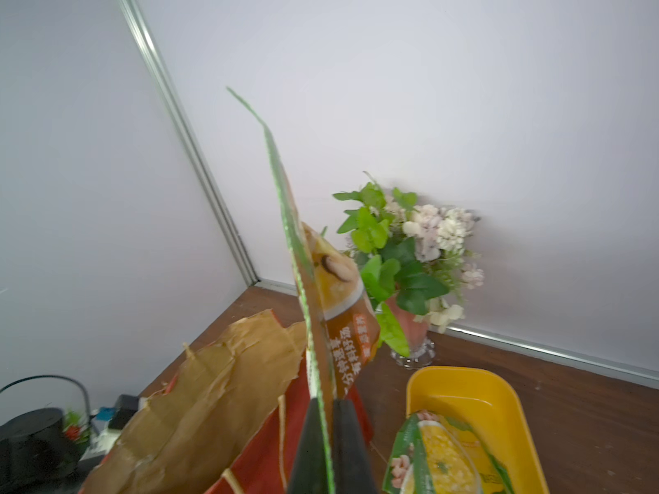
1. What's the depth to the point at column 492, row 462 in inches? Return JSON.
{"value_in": 16.5}
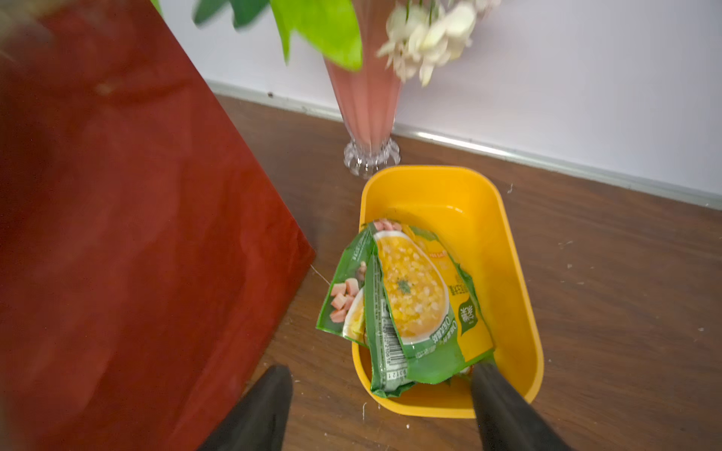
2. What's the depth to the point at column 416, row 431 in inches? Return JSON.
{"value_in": 9.8}
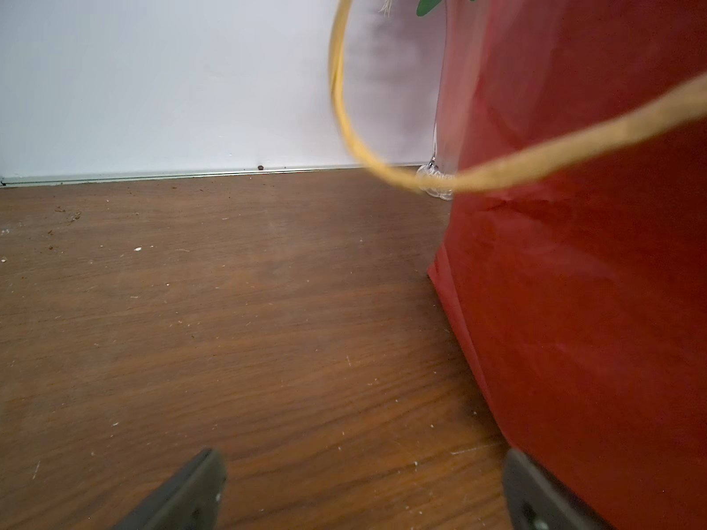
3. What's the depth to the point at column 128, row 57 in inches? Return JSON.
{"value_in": 13.7}
